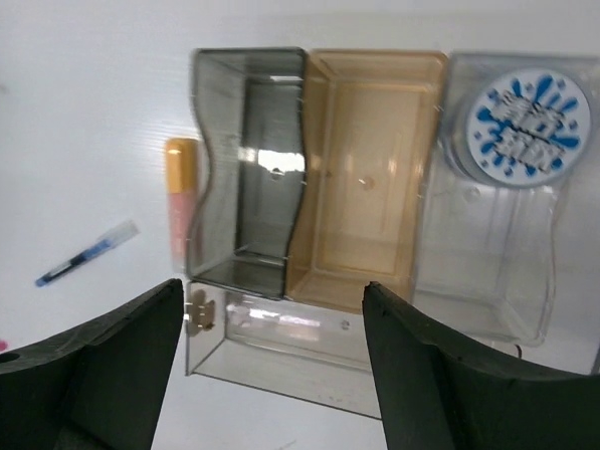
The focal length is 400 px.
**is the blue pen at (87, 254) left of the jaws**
Yep.

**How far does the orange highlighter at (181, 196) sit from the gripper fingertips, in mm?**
211 mm.

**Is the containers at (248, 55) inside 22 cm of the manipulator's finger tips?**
Yep.

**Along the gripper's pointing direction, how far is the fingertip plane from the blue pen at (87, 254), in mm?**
156 mm.

